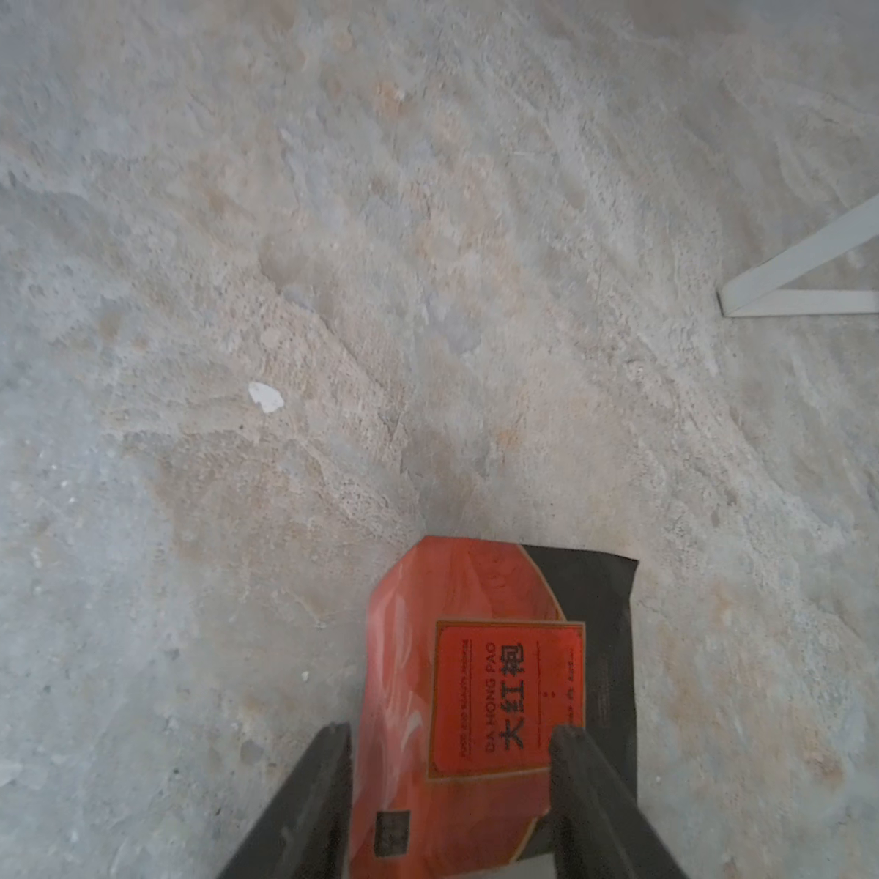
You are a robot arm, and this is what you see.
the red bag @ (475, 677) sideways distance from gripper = Right by 0.6 cm
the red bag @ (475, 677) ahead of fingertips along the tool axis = 2.0 cm
